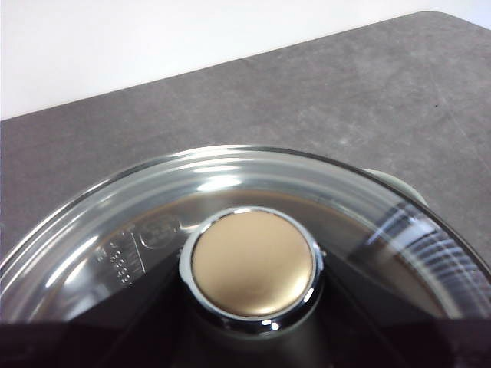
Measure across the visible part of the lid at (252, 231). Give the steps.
Physical span ≈ 18.9 cm
Edge pixels: (28, 234), (452, 230)
Span in pixels = √((452 − 28)² + (234 − 230)²) = 424 px
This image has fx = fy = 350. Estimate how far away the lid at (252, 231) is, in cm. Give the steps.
Depth = focal length × physical span / span in pixels = 350 × 18.9 / 424 = 15.6 cm
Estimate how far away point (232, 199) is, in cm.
18.3
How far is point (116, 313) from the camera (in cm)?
8.2
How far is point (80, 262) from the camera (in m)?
0.159
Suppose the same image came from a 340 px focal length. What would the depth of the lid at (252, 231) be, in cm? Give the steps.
Depth = focal length × physical span / span in pixels = 340 × 18.9 / 424 = 15.2 cm
